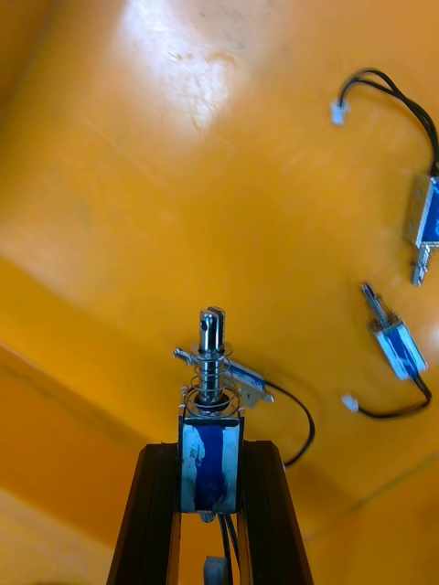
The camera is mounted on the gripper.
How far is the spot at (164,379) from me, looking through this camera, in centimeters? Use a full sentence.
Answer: In this image, the depth of the spot at (164,379) is roughly 21.0 cm.
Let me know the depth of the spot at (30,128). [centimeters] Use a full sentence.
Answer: Relative to the camera, the spot at (30,128) sits at a depth of 16.3 cm.
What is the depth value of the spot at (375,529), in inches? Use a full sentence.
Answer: The spot at (375,529) lies at roughly 8.7 in from the camera.
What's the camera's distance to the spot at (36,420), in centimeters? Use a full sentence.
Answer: The distance from the camera to the spot at (36,420) is 19.4 cm.
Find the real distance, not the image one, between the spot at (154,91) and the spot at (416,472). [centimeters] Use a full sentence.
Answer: As the crow flies, the spot at (154,91) to the spot at (416,472) is 26.1 cm.
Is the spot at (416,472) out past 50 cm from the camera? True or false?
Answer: false
